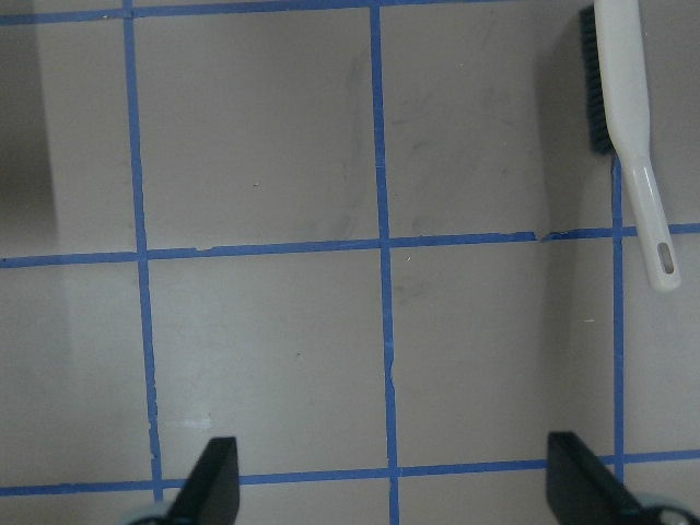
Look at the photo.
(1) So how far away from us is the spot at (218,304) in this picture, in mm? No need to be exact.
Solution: 513
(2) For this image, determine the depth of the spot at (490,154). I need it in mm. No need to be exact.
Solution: 508
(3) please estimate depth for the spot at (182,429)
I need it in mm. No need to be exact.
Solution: 521
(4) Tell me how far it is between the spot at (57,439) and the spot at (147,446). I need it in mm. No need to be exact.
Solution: 92
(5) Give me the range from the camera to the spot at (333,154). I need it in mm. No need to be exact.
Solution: 505
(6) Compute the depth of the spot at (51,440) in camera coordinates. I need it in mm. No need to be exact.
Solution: 520
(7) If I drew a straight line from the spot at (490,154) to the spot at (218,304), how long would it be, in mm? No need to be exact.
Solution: 312
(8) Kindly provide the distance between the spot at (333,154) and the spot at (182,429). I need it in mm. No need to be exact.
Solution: 319
